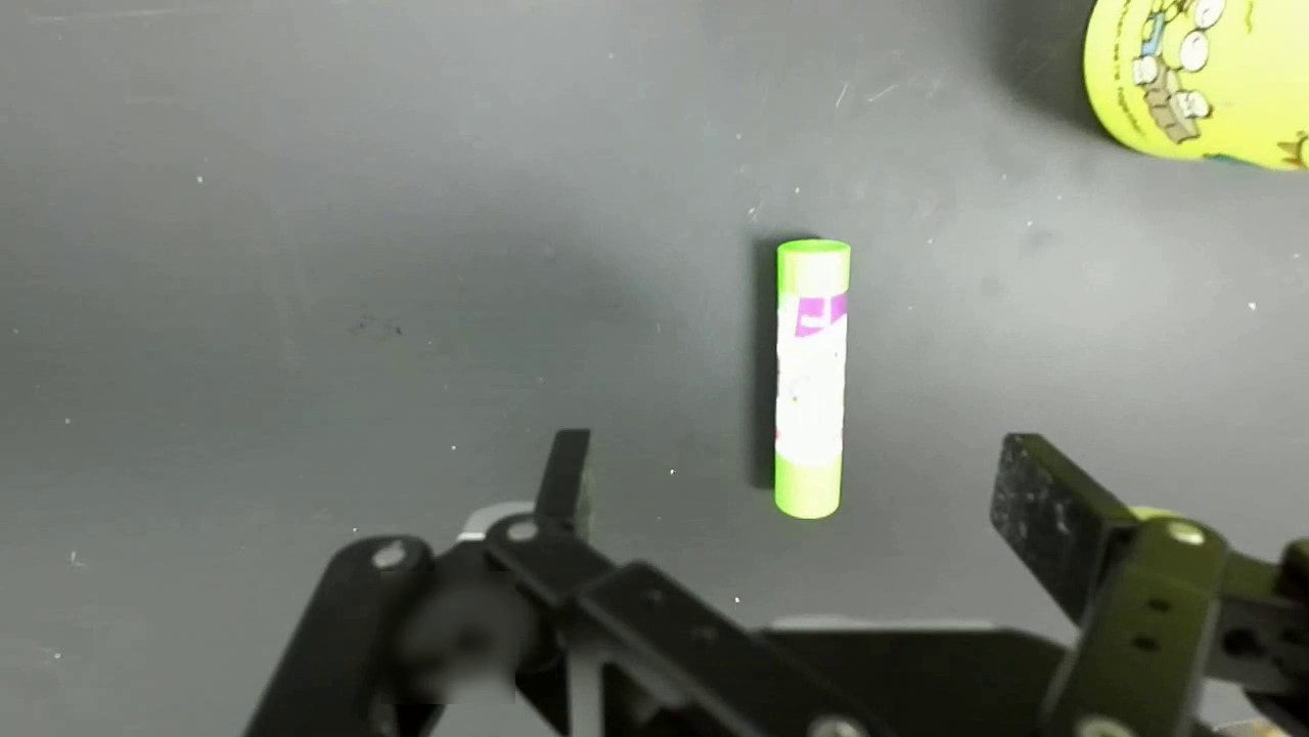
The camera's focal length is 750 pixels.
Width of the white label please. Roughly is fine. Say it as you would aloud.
Twenty-four millimetres

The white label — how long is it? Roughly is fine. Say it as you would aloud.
Sixty-six millimetres

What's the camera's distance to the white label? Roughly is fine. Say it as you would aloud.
Two hundred eighty-three millimetres

